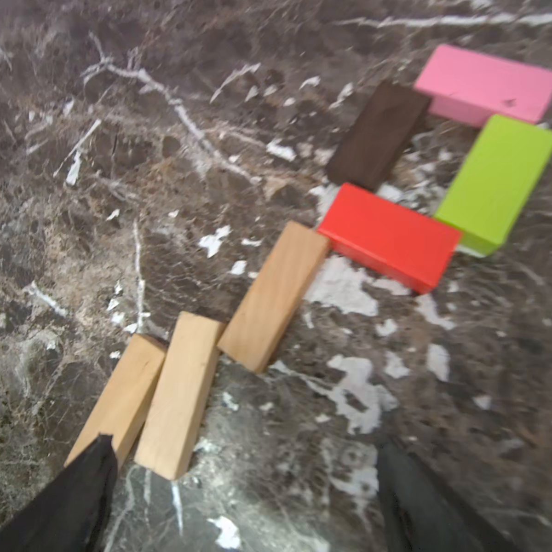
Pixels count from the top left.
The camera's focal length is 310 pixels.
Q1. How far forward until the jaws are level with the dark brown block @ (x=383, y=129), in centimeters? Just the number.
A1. 12.2

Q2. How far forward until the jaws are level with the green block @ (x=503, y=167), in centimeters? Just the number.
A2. 9.2

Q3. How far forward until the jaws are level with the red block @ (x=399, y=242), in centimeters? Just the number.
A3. 7.9

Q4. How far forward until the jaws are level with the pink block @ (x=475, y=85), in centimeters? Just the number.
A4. 12.5

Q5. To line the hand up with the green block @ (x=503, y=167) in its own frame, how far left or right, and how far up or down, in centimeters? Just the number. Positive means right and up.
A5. 12.3, 6.6

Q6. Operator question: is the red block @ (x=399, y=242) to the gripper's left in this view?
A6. No

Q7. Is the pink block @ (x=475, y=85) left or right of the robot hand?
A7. right

